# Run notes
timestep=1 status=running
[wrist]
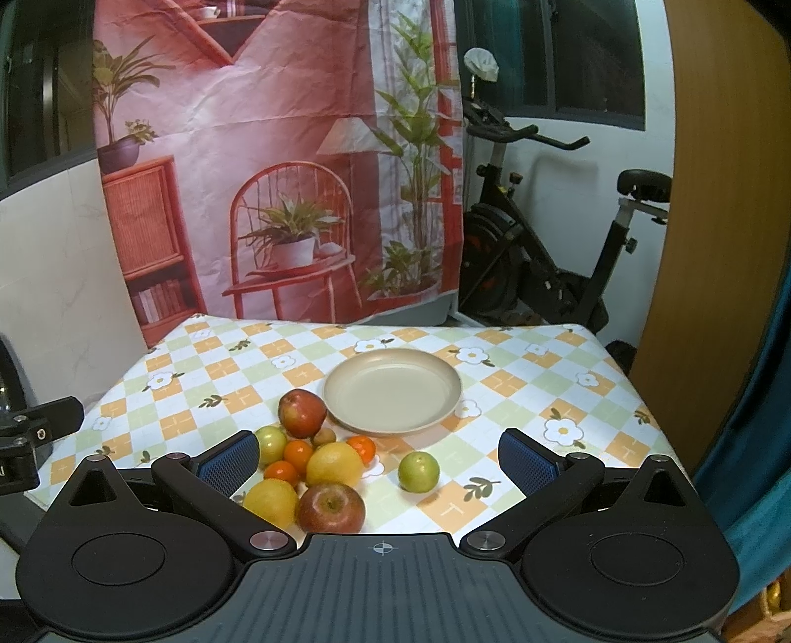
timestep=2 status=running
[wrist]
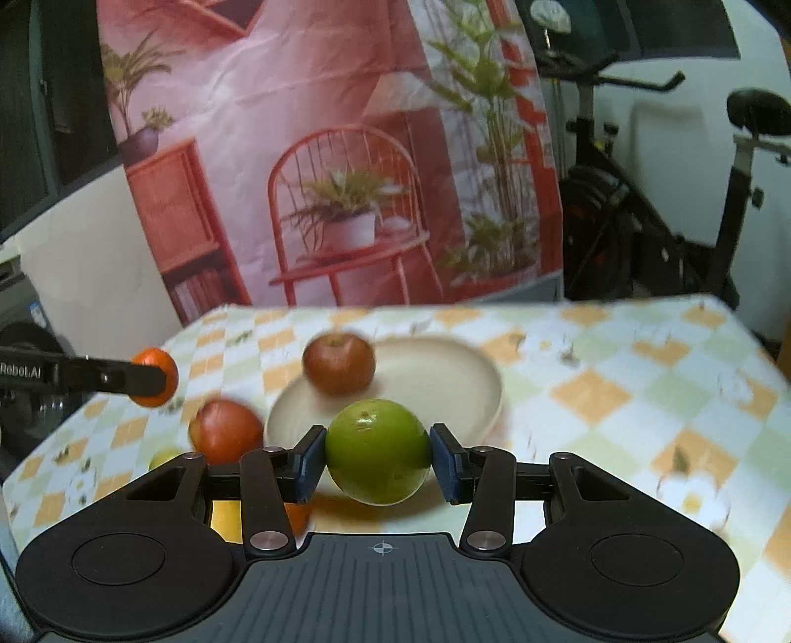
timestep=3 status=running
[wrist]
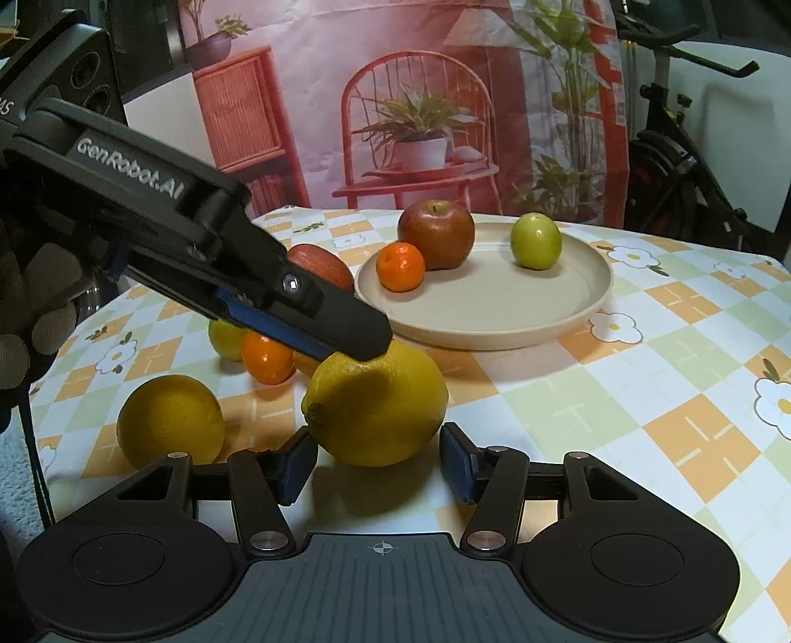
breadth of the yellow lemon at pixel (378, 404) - 53 mm
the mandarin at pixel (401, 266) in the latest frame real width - 38 mm
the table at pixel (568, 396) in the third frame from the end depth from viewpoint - 497 mm
